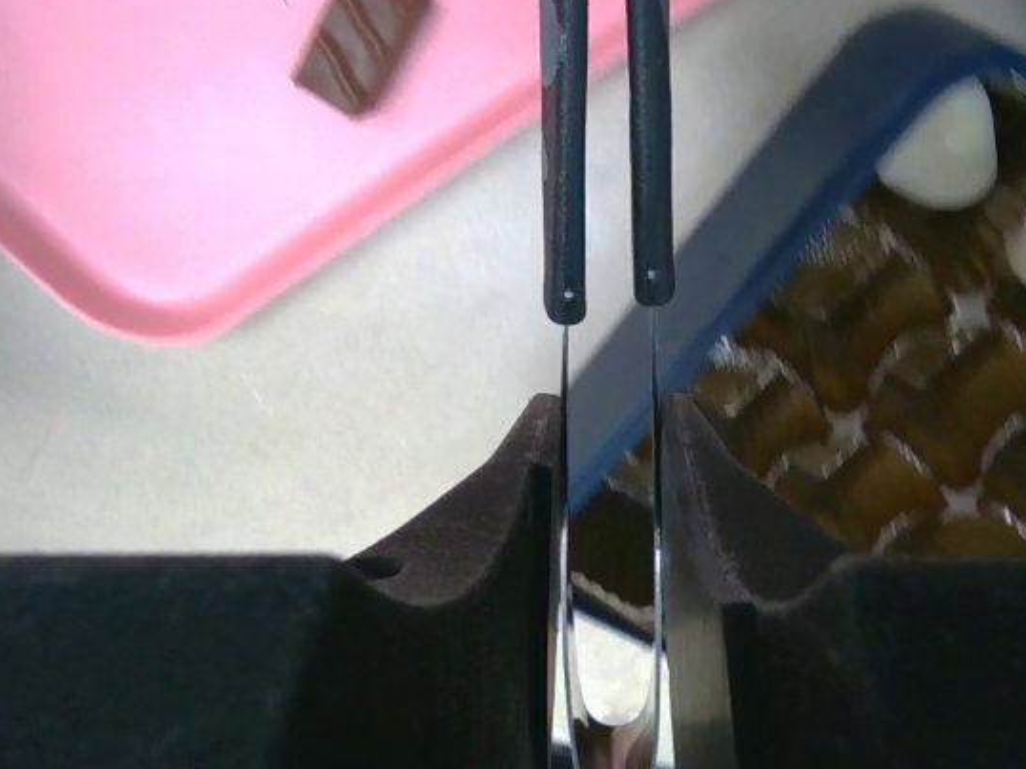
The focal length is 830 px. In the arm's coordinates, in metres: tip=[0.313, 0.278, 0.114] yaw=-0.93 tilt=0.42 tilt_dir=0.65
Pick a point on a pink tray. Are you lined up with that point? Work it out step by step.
Pink tray: pixel (58, 14)
Going straight down, the gripper lands at: (618, 214)
Offset right in the image ≈ -0.143 m
Offset up in the image ≈ 0.056 m
Image right, in the arm's axes = (cos(yaw), sin(yaw)) = (cos(-0.93), sin(-0.93)) = (0.598, -0.802)
Image up, in the arm's axes = (-sin(yaw), cos(yaw)) = (0.802, 0.598)
Move = offset right × image right + offset up × image up = -0.143 × (0.598, -0.802) + 0.056 × (0.802, 0.598) = (-0.041, 0.148) m
Target = tip + move = (0.313, 0.278) + (-0.041, 0.148) = (0.272, 0.426) m
Length of the move = √((-0.041)² + 0.148²) = 0.154 m
Lined up (within 0.02 m)? 0.154 ≥ 0.02, so no
